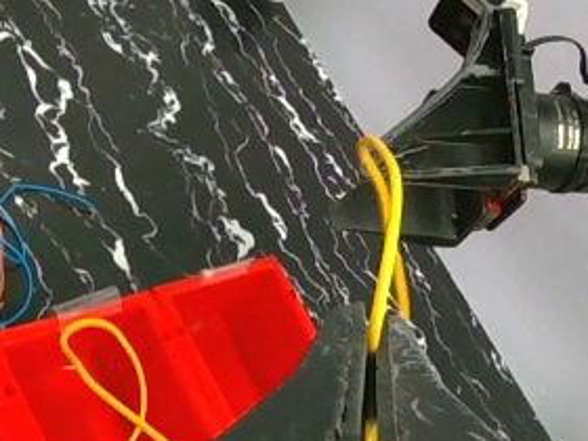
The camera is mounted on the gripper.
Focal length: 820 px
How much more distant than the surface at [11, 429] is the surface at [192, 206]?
27.7 centimetres.
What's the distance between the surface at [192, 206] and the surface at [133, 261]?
9.0 centimetres.
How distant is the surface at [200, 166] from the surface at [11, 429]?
35.7 centimetres.
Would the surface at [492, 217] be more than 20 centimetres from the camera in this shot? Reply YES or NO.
YES.
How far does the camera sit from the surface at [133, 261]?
66.6 centimetres.
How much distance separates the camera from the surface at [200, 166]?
76.9 centimetres.
